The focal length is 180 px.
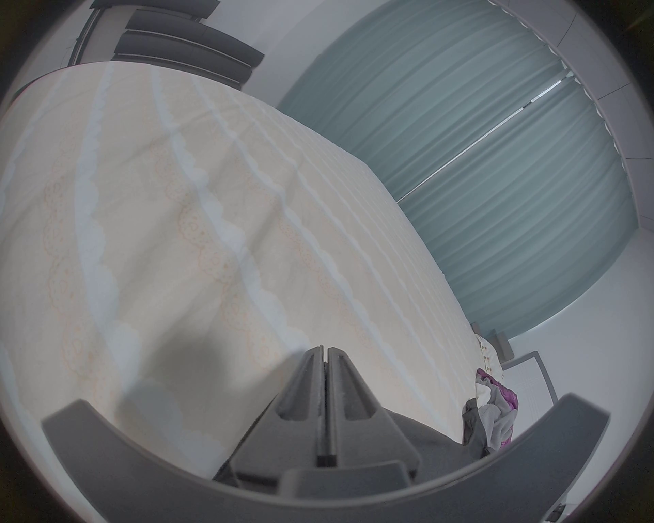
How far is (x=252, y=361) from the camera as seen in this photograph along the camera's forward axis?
0.08m

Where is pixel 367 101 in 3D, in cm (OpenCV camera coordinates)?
(36.4, -143.7, 124.6)

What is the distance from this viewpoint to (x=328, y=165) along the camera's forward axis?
0.38 meters

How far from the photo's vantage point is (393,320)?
0.695 ft

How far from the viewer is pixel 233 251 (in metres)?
0.11

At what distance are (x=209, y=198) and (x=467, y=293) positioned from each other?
1805 millimetres

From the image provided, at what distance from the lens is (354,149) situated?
1420 millimetres

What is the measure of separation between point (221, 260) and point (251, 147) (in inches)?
6.66

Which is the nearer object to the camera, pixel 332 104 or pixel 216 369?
pixel 216 369

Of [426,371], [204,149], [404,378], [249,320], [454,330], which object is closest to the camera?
[249,320]

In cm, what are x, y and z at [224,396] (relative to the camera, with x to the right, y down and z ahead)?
(-4.7, 6.3, 6.2)

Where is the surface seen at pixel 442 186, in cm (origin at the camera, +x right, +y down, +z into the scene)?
(90.8, -58.8, 118.0)

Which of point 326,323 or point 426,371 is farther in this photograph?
point 426,371

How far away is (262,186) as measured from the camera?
163 mm

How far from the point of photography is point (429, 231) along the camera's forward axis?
4.297ft

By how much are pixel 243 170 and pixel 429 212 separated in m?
1.47

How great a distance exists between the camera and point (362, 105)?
1274 mm

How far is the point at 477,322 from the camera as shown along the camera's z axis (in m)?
1.32

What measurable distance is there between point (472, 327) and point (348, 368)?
1.97m

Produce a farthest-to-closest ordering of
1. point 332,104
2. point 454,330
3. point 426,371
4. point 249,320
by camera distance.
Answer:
point 332,104 > point 454,330 > point 426,371 > point 249,320

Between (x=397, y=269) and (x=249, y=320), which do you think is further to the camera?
(x=397, y=269)

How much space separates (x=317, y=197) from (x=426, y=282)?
41.8 cm

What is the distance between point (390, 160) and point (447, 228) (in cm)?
72.5
